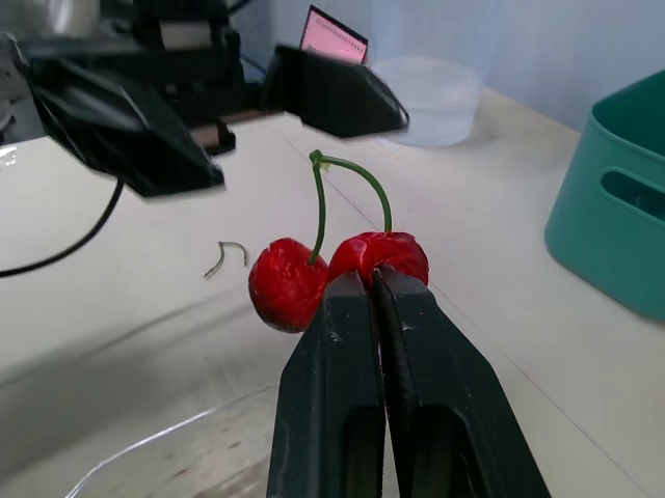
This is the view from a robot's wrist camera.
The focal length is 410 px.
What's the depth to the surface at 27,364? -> It's roughly 32.6 cm from the lens.
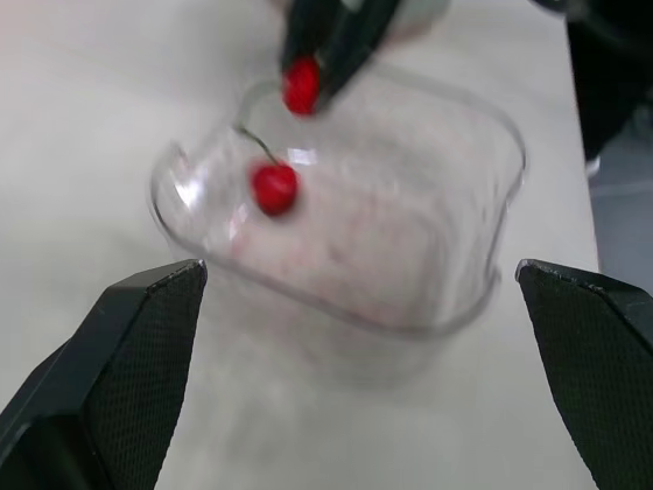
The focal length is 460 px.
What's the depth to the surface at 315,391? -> It's roughly 22.1 cm from the lens.
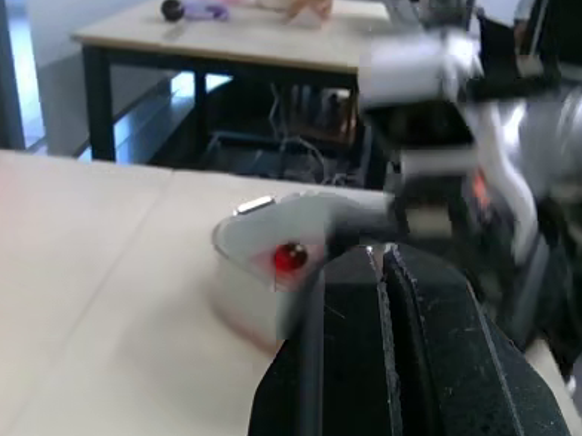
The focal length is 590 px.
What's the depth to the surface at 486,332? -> It's roughly 6.8 cm from the lens.
